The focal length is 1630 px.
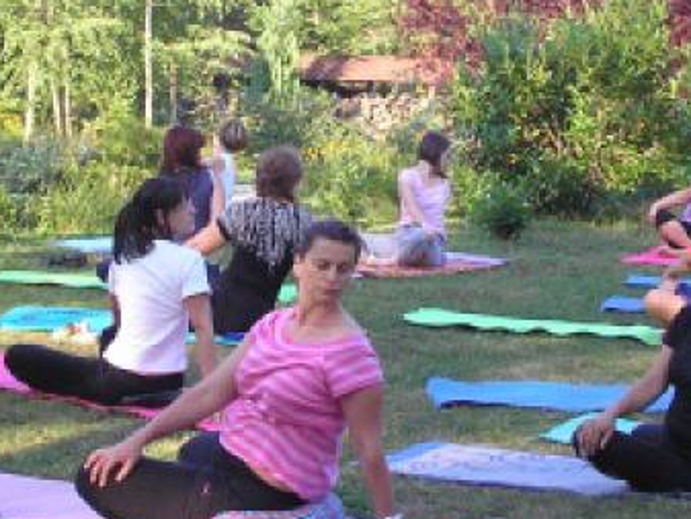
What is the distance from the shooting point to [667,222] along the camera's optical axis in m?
14.0

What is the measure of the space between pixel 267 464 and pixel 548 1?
2584 cm

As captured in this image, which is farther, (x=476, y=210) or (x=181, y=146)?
(x=476, y=210)

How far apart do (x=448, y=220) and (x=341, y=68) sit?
24843 millimetres

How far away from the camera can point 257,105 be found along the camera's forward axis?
2841cm

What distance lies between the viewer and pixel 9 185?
697 inches

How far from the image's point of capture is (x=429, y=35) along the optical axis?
1302 inches

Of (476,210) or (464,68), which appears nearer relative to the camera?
(476,210)

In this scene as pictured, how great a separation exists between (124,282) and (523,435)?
1945mm

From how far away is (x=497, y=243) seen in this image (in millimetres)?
16553

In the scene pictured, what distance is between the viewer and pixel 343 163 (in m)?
22.1

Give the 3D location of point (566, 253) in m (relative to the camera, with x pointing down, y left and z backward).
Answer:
(-0.06, -2.11, -15.62)

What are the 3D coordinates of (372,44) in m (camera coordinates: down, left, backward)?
(-6.25, -0.77, -47.32)

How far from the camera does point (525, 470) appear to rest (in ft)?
21.6

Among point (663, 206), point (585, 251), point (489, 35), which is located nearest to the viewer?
point (663, 206)

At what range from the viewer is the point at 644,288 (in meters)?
13.1

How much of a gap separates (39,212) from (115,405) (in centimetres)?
951

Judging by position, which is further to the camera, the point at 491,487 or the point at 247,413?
the point at 491,487

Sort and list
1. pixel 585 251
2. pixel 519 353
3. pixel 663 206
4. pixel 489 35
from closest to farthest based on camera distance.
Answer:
pixel 519 353
pixel 663 206
pixel 585 251
pixel 489 35

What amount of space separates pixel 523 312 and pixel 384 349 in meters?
2.13

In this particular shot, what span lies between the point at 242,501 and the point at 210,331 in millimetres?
2143

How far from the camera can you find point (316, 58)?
44778mm

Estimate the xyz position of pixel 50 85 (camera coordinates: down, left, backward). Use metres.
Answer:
(-3.12, 5.28, -29.09)
